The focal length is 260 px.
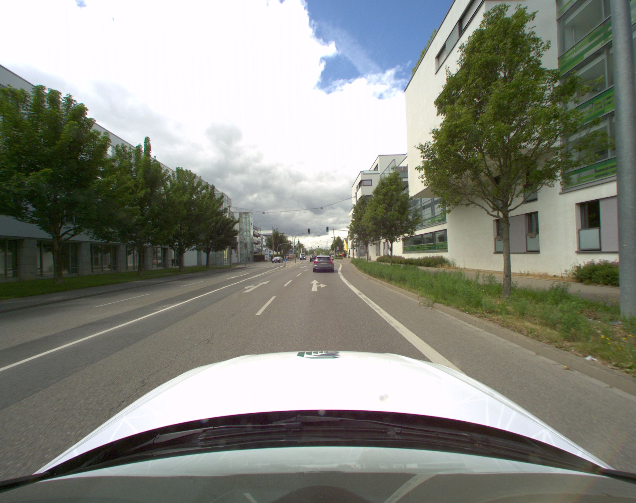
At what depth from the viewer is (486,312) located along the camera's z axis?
5957 mm

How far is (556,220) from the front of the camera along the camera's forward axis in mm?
13298

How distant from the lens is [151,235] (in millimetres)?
20691

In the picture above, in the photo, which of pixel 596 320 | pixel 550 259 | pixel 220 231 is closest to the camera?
pixel 596 320

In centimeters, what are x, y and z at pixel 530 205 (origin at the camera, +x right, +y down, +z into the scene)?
(1202, -257, 1479)

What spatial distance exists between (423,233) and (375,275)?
15739mm

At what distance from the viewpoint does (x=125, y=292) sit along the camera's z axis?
45.8 ft

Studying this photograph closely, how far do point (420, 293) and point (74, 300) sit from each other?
14.3 m

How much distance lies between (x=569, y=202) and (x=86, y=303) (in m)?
22.0

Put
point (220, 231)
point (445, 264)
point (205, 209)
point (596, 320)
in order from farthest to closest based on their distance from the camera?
point (220, 231) → point (205, 209) → point (445, 264) → point (596, 320)

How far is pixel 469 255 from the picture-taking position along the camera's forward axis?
20.8 meters

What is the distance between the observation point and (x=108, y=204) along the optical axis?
15523mm

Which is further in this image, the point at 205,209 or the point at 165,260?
the point at 165,260

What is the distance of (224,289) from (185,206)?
21.7 m

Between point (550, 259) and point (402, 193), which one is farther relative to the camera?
point (402, 193)

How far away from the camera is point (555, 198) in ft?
43.6

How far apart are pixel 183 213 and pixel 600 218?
92.6ft

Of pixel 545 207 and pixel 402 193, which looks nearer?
pixel 545 207

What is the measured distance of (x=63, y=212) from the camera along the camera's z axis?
51.7ft

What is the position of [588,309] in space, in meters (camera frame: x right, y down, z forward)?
(6.42, 1.36, 6.22)

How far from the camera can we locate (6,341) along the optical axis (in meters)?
5.12

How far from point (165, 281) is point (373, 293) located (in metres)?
16.5

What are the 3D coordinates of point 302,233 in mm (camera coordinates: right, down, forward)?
(-2865, -3276, 47679)
